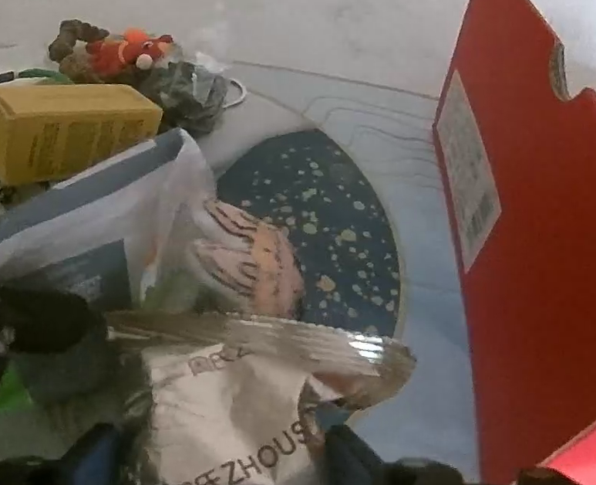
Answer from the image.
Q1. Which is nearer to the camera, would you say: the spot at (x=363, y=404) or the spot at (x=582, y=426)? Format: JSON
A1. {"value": "spot at (x=582, y=426)"}

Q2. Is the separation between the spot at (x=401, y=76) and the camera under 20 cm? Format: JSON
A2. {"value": false}

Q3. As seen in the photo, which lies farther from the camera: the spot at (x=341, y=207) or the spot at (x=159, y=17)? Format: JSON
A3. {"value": "spot at (x=159, y=17)"}

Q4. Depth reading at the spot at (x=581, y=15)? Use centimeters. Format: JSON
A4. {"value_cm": 24.9}

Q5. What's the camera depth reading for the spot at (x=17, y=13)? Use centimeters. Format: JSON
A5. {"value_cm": 35.1}

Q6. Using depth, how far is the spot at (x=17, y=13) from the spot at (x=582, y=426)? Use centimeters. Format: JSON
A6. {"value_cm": 40.7}

